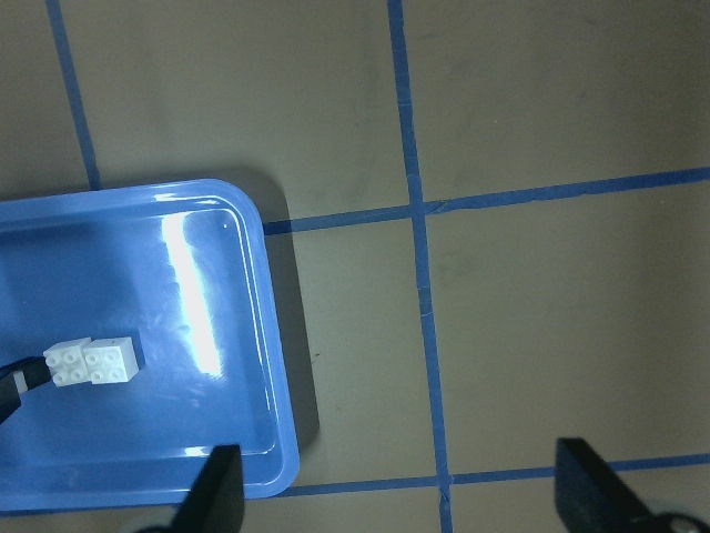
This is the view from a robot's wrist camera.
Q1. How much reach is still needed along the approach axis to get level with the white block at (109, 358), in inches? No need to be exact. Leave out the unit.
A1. 10

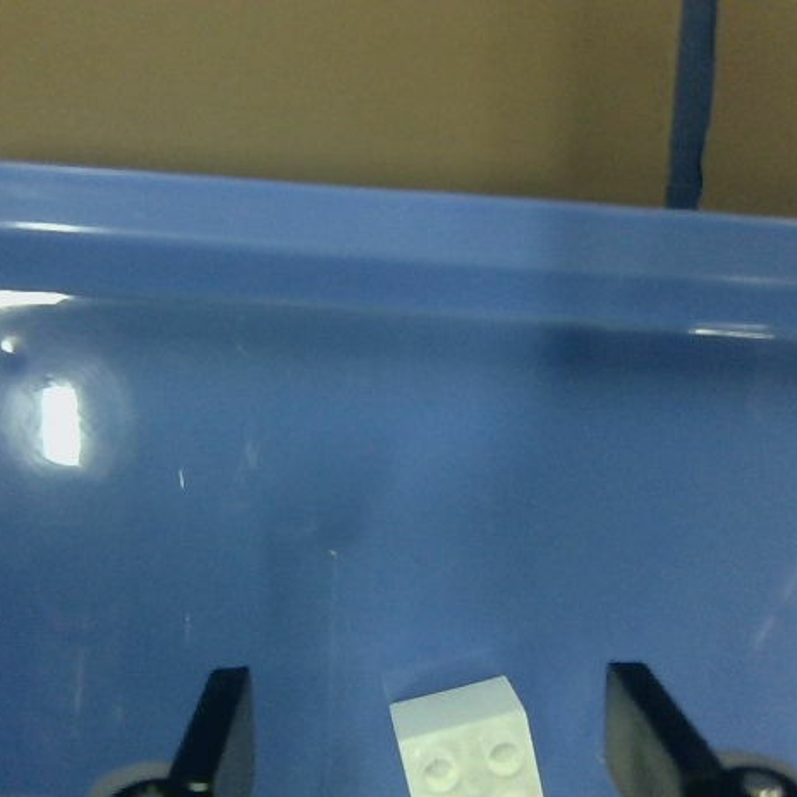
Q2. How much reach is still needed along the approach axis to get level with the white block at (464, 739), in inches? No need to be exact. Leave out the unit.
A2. 1

